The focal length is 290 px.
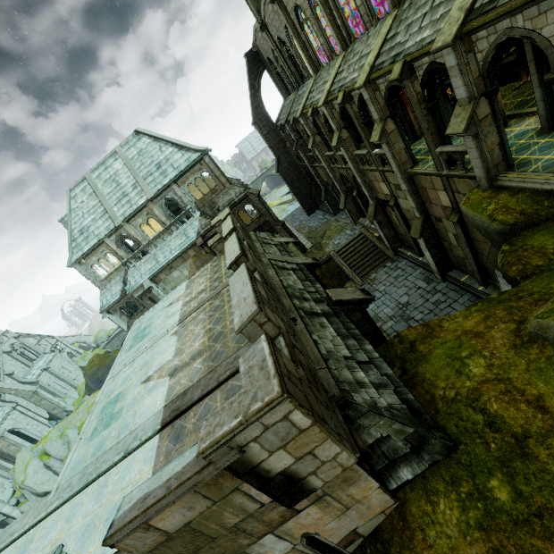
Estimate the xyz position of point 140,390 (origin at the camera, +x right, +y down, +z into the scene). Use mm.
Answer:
(-4915, 4111, 10290)

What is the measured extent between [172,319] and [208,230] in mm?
16072

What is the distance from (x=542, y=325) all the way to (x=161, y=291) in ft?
98.1

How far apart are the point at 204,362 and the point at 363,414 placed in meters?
5.36

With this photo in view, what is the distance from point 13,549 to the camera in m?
8.09

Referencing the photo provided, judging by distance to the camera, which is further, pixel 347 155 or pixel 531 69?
pixel 347 155

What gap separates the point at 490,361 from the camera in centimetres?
544

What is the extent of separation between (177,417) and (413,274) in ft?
68.7

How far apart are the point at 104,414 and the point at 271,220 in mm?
24145

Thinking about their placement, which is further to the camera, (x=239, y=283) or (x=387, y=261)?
(x=387, y=261)

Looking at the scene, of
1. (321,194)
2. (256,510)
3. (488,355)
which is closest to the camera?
(256,510)

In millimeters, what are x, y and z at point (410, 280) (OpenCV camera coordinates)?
(10699, 262, 22892)

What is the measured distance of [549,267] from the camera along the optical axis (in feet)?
27.4

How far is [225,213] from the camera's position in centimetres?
1591

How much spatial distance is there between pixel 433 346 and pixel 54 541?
10655 mm

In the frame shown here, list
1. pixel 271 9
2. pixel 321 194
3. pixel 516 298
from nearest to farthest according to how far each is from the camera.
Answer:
pixel 516 298
pixel 271 9
pixel 321 194

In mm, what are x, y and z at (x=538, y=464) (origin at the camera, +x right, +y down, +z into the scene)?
(3790, 2718, 4120)

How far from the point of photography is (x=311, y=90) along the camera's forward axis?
24.7 meters

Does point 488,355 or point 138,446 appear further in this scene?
point 138,446

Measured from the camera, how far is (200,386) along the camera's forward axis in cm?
808

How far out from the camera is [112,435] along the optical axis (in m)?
9.18

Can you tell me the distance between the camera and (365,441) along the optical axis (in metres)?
5.26

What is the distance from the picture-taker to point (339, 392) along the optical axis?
549 cm
